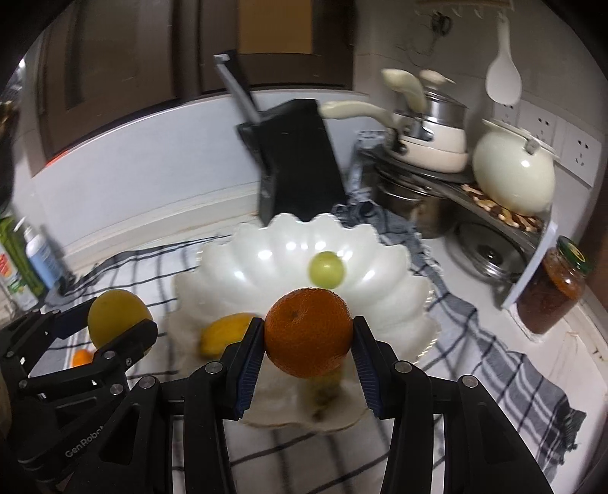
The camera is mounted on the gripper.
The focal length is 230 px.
<question>In this picture, how far from the camera is point column 376, row 151, in cm? No need to be exact.</question>
<answer>42</answer>
<question>Need depth of point column 461, row 415 from the camera. In cm, please. No need to be exact.</question>
<answer>5</answer>
<question>Estimate how far from the lens point column 416, row 235 is. In cm, please. No need to be exact.</question>
<answer>40</answer>
<question>depth from camera for point column 433, row 316
In cm, please. No need to be exact.</question>
<answer>28</answer>
<question>What's the distance between point column 433, row 316 and point column 416, row 235, in cm? No need to be exact.</question>
<answer>18</answer>
